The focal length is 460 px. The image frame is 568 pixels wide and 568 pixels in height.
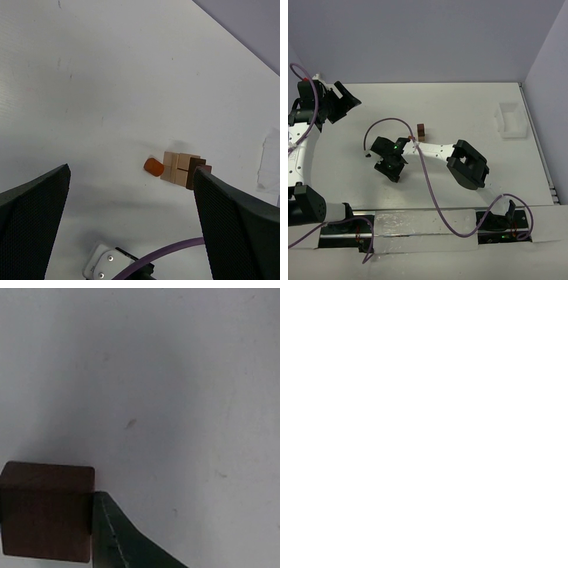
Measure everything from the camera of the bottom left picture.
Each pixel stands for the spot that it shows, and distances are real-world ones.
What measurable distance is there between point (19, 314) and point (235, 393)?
6.6cm

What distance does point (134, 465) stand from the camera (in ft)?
0.49

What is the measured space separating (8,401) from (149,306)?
0.05 meters

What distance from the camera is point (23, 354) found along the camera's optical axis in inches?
5.20

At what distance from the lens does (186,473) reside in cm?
15.2

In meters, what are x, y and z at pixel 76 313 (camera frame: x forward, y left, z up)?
(0.127, 0.018, 0.032)

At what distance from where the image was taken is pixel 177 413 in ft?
0.47

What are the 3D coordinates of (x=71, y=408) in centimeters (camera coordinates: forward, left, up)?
(14.0, 2.1, 0.6)

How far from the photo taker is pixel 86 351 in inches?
5.20

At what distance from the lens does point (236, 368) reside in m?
0.14

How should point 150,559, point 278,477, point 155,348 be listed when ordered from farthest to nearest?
1. point 278,477
2. point 155,348
3. point 150,559

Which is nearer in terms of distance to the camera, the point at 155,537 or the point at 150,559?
the point at 150,559

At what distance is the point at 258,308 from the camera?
128 mm

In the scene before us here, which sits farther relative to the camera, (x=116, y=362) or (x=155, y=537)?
(x=155, y=537)

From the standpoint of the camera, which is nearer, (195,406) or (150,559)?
(150,559)

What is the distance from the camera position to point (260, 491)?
0.15m

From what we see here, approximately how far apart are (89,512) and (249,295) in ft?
0.25

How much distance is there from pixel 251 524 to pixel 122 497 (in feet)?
0.14

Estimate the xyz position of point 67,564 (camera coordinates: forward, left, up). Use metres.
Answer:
(0.170, 0.027, -0.052)

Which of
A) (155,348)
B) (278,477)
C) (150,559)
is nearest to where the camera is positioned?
(150,559)

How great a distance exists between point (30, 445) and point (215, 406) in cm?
5.8

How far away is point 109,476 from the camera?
0.15m

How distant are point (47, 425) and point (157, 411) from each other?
3.4cm
